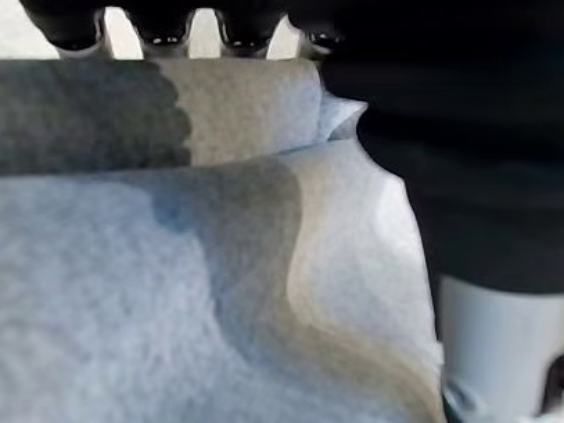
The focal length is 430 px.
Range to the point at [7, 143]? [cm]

7.8 centimeters.

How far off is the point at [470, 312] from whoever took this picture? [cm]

6.7 centimeters.

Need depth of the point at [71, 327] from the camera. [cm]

6.6 centimeters.

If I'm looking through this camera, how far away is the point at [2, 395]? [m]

0.057 meters.

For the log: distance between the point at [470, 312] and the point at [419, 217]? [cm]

1.6 centimeters.

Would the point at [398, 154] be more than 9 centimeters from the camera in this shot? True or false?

False.

